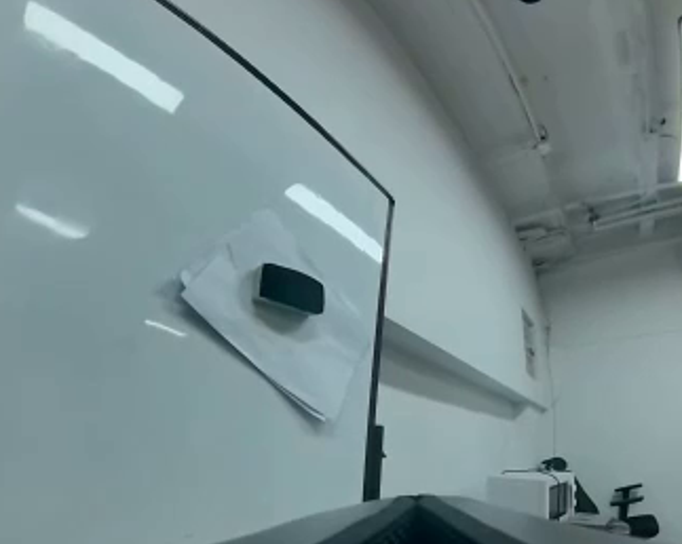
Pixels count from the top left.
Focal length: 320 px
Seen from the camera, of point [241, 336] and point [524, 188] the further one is point [524, 188].
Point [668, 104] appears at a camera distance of 5.3 ft.
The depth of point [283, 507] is 1.3 ft.
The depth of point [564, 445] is 7.0 ft.
